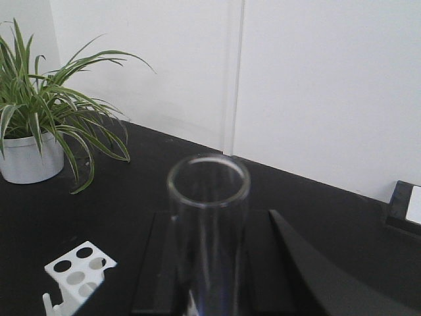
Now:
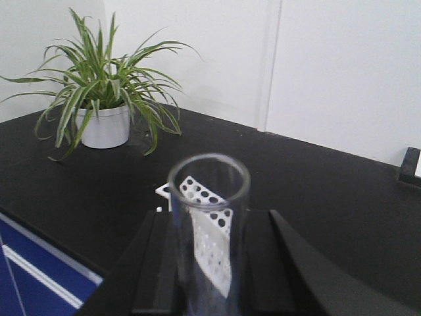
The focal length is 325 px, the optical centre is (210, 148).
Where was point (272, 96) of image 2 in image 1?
[238, 115]
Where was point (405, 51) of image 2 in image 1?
[393, 65]
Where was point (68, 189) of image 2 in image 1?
out of view
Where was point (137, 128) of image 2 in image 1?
[76, 154]
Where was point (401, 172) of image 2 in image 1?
[389, 214]
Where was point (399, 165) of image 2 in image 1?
[387, 202]
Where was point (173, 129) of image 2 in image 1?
[121, 154]
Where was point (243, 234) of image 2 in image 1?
on the gripper
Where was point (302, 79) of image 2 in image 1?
[271, 96]
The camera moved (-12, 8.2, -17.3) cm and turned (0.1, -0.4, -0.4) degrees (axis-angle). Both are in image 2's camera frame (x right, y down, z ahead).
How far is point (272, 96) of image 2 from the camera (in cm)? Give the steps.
Same point in image 1: (238, 115)
Lens distortion: small
With the camera's turn undone = (238, 115) rotated by (-0.1, 0.4, 0.4) degrees = (241, 116)
Disparity in x = 241 - 272 = -31 px
Pixels from centre = 241 - 210 = 31 px
Depth = (focal length * move right - pixels from centre * move ahead) / disparity = (325 * (-12) - 31 * (-17.3)) / (-31) = (-3900 - (-536.3)) / (-31) = -3363.7 / (-31) = 108.5 cm
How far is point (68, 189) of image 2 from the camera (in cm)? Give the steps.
Same point in image 1: out of view, so can't triangulate
Estimated depth ~ 78.0 cm
